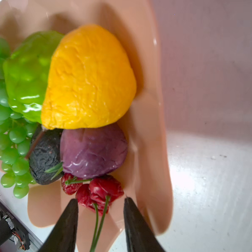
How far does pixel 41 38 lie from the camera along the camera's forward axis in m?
0.096

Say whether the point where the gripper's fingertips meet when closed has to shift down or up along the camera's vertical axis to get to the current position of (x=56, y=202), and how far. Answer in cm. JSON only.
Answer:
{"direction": "down", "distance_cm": 4.0}

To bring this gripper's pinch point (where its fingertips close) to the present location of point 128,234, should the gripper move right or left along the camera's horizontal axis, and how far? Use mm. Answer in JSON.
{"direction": "right", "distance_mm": 19}

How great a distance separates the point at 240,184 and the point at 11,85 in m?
0.187

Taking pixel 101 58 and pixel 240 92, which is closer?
pixel 101 58

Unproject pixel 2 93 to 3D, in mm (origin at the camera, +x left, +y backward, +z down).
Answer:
(118, -117, -29)

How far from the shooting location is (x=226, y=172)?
0.124 meters

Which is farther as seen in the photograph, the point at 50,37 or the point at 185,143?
the point at 185,143

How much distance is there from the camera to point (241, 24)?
0.099m

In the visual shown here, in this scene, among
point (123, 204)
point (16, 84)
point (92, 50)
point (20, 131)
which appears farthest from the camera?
point (20, 131)

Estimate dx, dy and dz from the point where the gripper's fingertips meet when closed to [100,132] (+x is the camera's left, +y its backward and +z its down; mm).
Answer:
(1, -7, -46)

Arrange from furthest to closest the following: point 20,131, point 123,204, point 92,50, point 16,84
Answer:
point 20,131 → point 123,204 → point 16,84 → point 92,50

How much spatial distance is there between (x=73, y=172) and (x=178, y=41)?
122mm

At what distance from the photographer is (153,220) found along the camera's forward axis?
0.082 meters

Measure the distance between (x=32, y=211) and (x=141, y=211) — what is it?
15.8 centimetres

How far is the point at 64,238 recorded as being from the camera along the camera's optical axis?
0.191ft

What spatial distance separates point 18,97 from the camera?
0.309 feet

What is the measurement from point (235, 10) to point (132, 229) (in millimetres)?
135

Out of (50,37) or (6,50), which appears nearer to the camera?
(50,37)

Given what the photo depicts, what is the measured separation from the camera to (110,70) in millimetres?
66

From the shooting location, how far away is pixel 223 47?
0.346 feet

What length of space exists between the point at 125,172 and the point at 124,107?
0.065 metres

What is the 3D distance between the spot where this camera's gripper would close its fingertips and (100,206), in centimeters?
3.2

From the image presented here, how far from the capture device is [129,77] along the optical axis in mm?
73

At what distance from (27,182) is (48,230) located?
230mm

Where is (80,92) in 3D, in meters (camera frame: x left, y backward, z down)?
(0.022, -0.064, -0.015)

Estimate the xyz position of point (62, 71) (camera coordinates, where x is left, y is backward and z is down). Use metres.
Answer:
(0.031, -0.065, -0.025)
